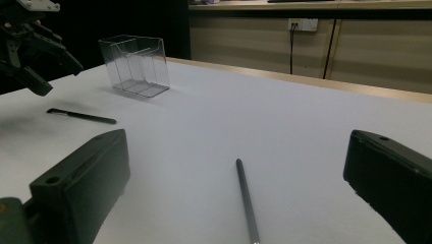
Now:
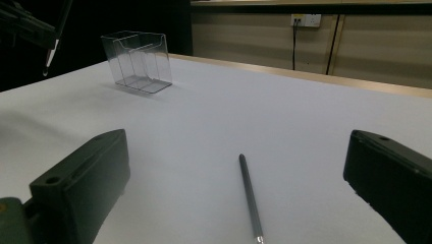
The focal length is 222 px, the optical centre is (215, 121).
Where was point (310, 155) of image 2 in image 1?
[307, 159]
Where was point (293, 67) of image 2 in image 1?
[291, 71]
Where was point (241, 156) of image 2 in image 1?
[238, 160]
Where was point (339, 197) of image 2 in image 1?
[336, 202]
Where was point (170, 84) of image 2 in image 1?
[168, 88]
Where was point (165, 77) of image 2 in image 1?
[163, 81]
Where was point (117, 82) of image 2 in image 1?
[115, 86]
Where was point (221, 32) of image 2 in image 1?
[219, 35]
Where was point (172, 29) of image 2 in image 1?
[170, 33]
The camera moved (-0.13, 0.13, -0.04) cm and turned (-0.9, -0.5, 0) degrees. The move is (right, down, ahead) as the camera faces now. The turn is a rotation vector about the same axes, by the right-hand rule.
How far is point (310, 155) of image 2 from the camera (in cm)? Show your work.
In image 1: (307, 159)
Lens distortion: small
Without the rotation = (307, 159) rotated by (0.9, 0.5, 0) degrees = (309, 156)
Shift in x = 309 - 310 = -1 px, too small to triangulate
Depth: about 25.4 cm
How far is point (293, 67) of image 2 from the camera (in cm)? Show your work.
In image 1: (291, 71)
Lens distortion: small
Without the rotation = (291, 71) rotated by (0.9, 0.5, 0) degrees = (293, 67)
Shift in x = 293 - 293 = 0 px, too small to triangulate
Depth: about 150.2 cm
